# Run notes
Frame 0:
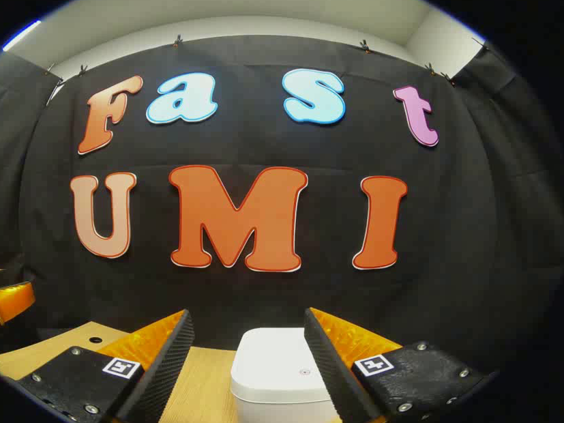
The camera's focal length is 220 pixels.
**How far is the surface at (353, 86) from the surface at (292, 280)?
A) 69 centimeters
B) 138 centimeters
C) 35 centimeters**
A

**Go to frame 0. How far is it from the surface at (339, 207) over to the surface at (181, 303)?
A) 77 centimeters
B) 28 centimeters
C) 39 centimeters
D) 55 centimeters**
D

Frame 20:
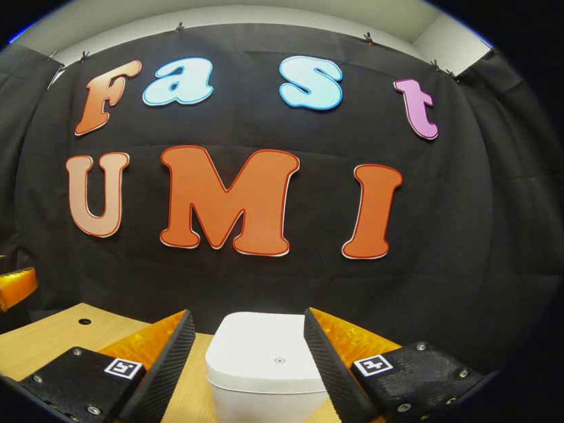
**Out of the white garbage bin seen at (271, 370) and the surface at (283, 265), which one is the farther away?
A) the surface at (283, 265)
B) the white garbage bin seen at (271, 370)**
A

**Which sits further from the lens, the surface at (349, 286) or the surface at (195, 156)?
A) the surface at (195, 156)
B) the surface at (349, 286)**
B

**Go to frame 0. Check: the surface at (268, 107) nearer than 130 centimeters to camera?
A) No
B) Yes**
B

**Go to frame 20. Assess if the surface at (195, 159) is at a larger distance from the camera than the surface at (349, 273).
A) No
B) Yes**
A

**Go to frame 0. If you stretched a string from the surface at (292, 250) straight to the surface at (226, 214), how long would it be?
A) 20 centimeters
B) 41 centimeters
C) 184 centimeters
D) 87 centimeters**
A

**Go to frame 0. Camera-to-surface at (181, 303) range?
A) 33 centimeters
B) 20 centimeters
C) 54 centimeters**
C

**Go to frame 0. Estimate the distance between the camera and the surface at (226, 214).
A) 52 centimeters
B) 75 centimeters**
A

